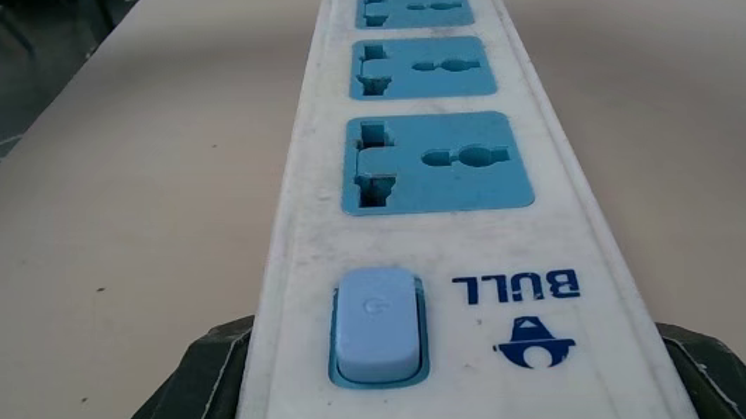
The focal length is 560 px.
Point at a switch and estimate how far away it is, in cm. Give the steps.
Location: (375, 336)
Edges: (335, 325), (418, 325)
Apparent size = 418 - 335 = 83 px
Actual size: about 1.0 cm
Depth = focal length * actual size / apparent size = 560 * 1.0 / 83 = 6.7 cm
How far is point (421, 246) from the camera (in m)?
0.084
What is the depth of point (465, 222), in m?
0.088
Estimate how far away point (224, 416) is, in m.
0.066
